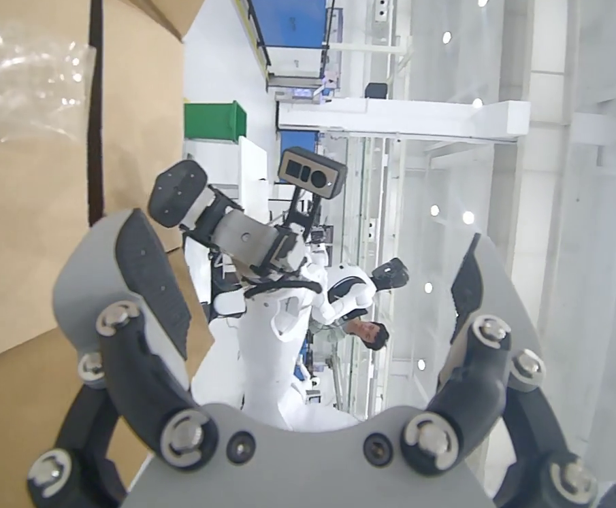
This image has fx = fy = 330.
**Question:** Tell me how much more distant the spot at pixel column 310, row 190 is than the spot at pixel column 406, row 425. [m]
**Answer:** 0.28 metres

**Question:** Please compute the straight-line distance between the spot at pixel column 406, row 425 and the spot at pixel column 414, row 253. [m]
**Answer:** 6.62 metres

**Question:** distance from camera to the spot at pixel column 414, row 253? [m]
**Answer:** 6.35 metres

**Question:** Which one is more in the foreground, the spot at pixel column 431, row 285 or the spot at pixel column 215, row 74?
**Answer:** the spot at pixel column 215, row 74

